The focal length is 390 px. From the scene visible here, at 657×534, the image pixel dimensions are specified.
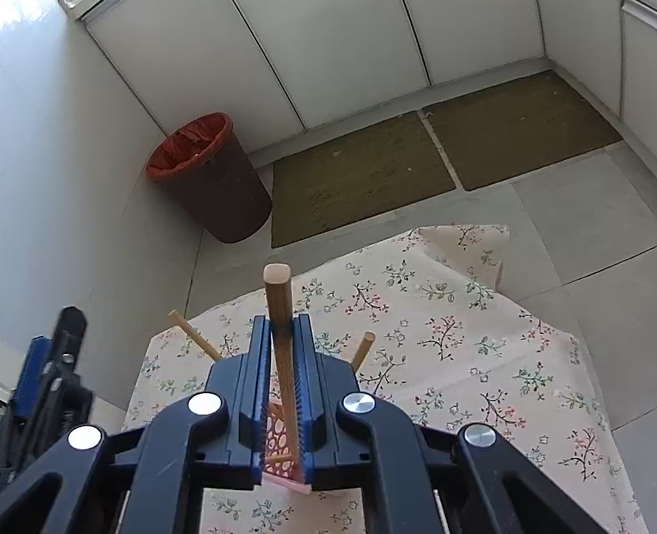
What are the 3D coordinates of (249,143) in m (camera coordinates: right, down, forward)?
(-0.242, -0.387, 1.152)

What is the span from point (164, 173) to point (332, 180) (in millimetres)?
465

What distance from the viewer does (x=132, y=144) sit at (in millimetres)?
917

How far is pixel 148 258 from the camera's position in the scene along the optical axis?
89.5cm

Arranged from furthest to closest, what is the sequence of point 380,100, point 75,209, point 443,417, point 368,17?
point 380,100 → point 368,17 → point 75,209 → point 443,417

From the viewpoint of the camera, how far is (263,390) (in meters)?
0.09

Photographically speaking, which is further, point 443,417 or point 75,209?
point 75,209

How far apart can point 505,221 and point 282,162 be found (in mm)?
737

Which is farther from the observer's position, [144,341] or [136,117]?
[136,117]

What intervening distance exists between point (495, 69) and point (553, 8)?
289 mm

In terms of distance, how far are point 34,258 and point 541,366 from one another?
2.615ft

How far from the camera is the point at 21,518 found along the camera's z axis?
40mm

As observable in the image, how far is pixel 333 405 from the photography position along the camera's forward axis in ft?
0.27

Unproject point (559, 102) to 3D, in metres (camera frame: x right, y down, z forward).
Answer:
(0.696, -0.457, 0.918)

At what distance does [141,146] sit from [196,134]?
0.539 ft

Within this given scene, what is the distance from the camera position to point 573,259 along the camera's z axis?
0.68 m

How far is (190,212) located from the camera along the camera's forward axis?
3.313ft

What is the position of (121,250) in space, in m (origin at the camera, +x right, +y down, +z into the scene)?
(-0.476, -0.033, 0.805)

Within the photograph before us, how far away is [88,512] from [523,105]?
1.22 m

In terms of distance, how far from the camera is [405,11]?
2.768 ft

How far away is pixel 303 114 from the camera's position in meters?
1.09

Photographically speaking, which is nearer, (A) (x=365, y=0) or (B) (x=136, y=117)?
(A) (x=365, y=0)

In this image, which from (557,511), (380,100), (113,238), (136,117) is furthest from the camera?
(380,100)
